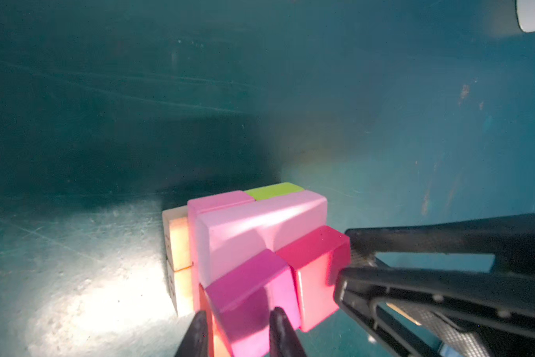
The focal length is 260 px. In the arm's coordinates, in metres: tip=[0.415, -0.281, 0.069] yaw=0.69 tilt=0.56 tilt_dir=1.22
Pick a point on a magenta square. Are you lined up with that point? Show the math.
Magenta square: pixel (249, 302)
Spot straight below the gripper: (236, 319)
Gap right in the picture ~ 0.004 m
Gap up in the picture ~ 0.005 m
Picture right, in the arm's axes = (cos(yaw), sin(yaw)) = (cos(0.69), sin(0.69)) = (0.771, 0.637)
Picture up, in the arm's axes = (-sin(yaw), cos(yaw)) = (-0.637, 0.771)
Move = gap right * picture right + gap up * picture up = 0.004 * (0.771, 0.637) + 0.005 * (-0.637, 0.771) = (0.000, 0.006) m
Target = tip + move = (0.415, -0.281) + (0.000, 0.006) = (0.415, -0.275) m
Length of the move = sqrt(0.000**2 + 0.006**2) = 0.006 m
Lined up (within 0.02 m)? 0.006 < 0.02, so yes
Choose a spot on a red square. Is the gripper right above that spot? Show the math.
Red square: pixel (315, 276)
Spot straight below the gripper: (236, 319)
Gap right in the picture ~ 0.037 m
Gap up in the picture ~ 0.004 m
Picture right, in the arm's axes = (cos(yaw), sin(yaw)) = (cos(0.69), sin(0.69)) = (0.771, 0.637)
Picture up, in the arm's axes = (-sin(yaw), cos(yaw)) = (-0.637, 0.771)
Move = gap right * picture right + gap up * picture up = 0.037 * (0.771, 0.637) + 0.004 * (-0.637, 0.771) = (0.026, 0.027) m
Target = tip + move = (0.415, -0.281) + (0.026, 0.027) = (0.441, -0.254) m
Length of the move = sqrt(0.026**2 + 0.027**2) = 0.037 m
Lined up (within 0.02 m)? 0.037 >= 0.02, so no
